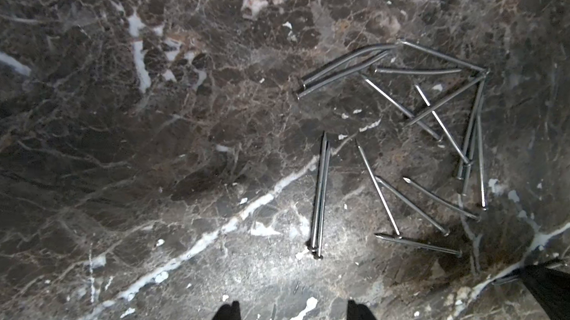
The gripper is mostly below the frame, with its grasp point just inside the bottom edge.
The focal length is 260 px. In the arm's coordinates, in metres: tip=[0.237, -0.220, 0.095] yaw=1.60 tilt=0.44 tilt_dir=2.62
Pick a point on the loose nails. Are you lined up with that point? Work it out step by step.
Loose nails: at (409, 113)
Spot straight below the gripper: (265, 237)
Error right in the image ≈ 0.100 m
Error up in the image ≈ 0.077 m
Image right, in the arm's axes = (cos(yaw), sin(yaw)) = (cos(1.60), sin(1.60)) = (-0.029, 1.000)
Image up, in the arm's axes = (-sin(yaw), cos(yaw)) = (-1.000, -0.029)
Move = error right × image right + error up × image up = 0.100 × (-0.029, 1.000) + 0.077 × (-1.000, -0.029) = (-0.080, 0.098) m
Target = tip + move = (0.237, -0.220) + (-0.080, 0.098) = (0.157, -0.122) m
Distance to move = √((-0.080)² + 0.098²) = 0.127 m
Lined up (within 0.02 m)? 0.127 ≥ 0.02, so no
